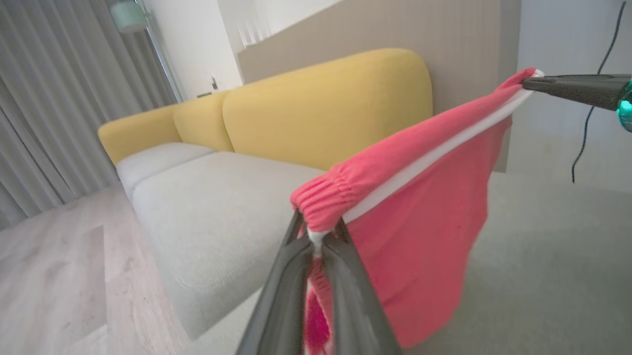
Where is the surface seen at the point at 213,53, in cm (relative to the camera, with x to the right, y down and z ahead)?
(-79.1, -103.2, 180.6)

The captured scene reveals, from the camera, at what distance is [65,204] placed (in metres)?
2.438

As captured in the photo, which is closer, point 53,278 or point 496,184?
point 496,184

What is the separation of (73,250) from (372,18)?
6.861 ft

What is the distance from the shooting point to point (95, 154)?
8.562 feet

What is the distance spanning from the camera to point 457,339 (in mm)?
240

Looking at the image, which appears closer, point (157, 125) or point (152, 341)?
point (152, 341)

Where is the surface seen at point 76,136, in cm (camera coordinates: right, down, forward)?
(-258.8, -56.1, 248.0)

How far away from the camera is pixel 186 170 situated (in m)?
1.141

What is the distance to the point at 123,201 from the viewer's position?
207.0 centimetres

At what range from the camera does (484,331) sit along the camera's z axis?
242mm

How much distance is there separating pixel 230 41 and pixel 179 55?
1167 mm

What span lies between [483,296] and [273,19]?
6.163ft

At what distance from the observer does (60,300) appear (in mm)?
1035

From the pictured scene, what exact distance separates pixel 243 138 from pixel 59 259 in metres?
1.364

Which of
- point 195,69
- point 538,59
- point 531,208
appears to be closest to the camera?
point 531,208

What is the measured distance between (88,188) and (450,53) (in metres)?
3.560

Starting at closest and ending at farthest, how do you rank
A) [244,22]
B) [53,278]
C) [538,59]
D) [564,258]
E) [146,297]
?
[564,258] → [538,59] → [146,297] → [53,278] → [244,22]

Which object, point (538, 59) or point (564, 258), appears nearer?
point (564, 258)

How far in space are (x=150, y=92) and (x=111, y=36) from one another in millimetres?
662

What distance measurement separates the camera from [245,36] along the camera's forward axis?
157.7 cm

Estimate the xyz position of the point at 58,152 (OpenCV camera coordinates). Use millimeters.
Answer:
(-2720, -382, 2401)

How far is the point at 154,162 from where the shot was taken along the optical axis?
1568 mm
